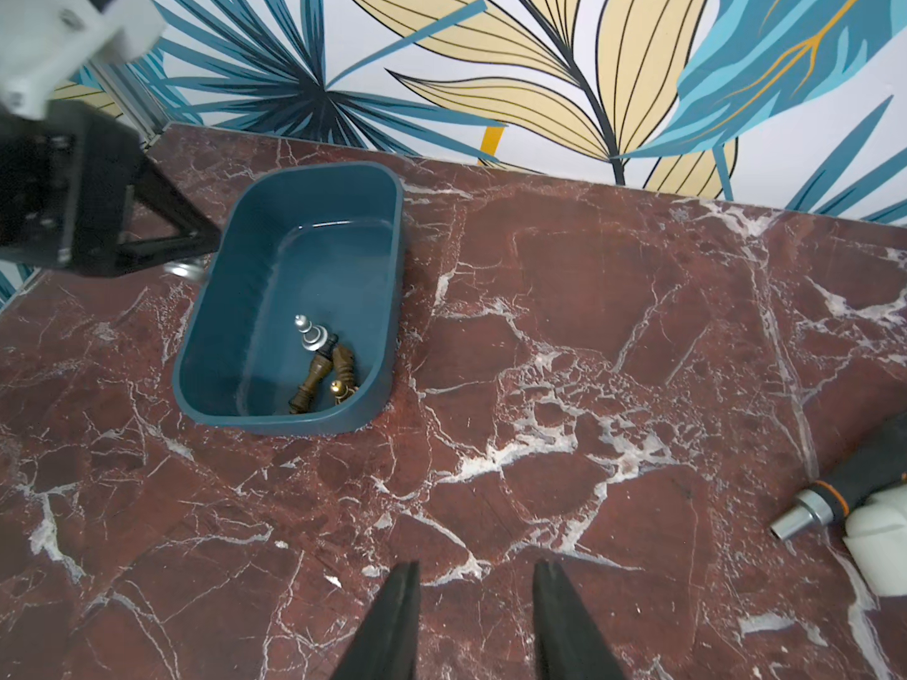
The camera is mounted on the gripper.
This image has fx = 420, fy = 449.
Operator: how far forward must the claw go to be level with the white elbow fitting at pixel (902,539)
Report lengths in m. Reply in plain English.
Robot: The approach-axis offset between the TCP and the white elbow fitting at pixel (902,539) is 0.115 metres.
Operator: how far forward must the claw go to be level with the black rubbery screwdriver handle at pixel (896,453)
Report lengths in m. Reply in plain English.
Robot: The approach-axis offset between the TCP and the black rubbery screwdriver handle at pixel (896,453) is 0.157 metres.
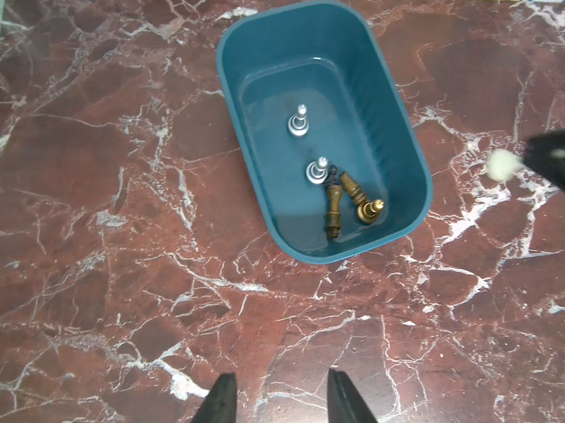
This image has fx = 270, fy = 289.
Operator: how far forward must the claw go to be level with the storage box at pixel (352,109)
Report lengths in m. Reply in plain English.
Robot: The approach-axis offset between the TCP and the storage box at pixel (352,109) is 0.298 metres.
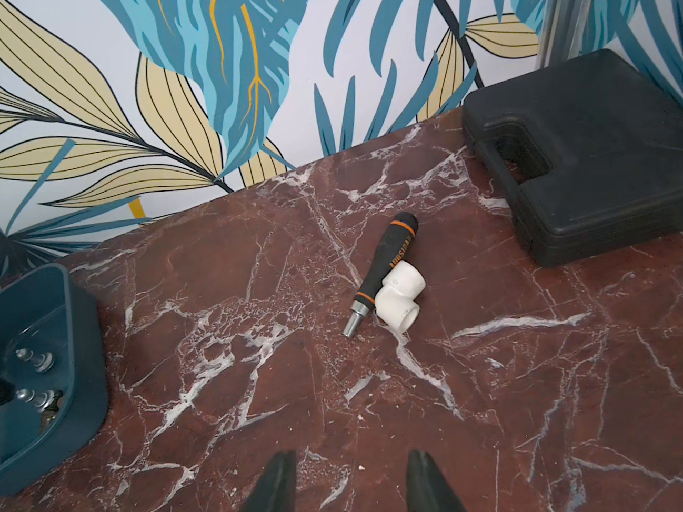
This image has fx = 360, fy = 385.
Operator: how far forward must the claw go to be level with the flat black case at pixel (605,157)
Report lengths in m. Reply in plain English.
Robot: The approach-axis offset between the TCP and the flat black case at pixel (605,157) is 0.299 metres.
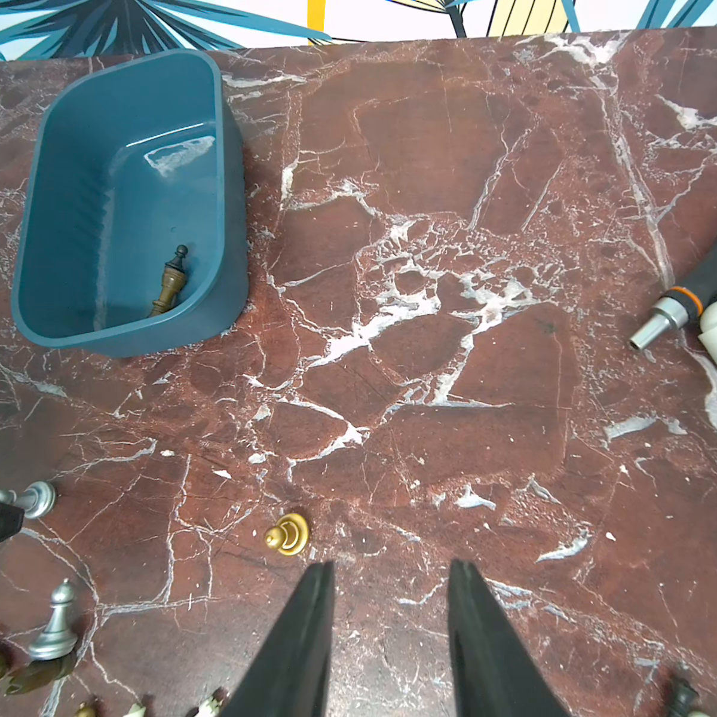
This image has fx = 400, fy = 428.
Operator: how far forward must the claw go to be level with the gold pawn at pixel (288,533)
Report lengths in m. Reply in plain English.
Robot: The approach-axis offset between the TCP and the gold pawn at pixel (288,533) is 0.125 metres.
